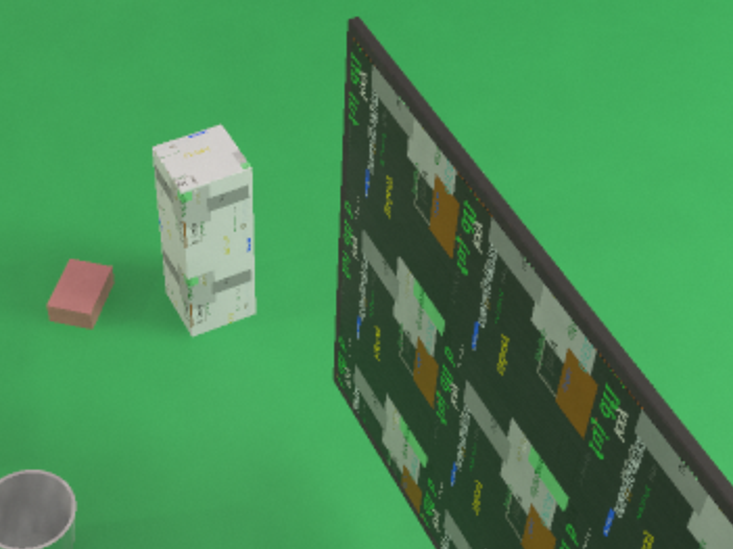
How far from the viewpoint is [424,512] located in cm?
107.1

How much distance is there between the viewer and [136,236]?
1.45 metres

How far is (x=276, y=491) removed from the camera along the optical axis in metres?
1.24

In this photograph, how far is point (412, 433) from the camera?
104.2 cm

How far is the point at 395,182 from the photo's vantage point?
924 mm

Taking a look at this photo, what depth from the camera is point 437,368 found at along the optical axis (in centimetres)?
95.7

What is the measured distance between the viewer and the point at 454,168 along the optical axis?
83.6 centimetres

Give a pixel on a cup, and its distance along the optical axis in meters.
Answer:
(30, 522), 1.182 meters

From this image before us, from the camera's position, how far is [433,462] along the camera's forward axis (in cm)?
102.1
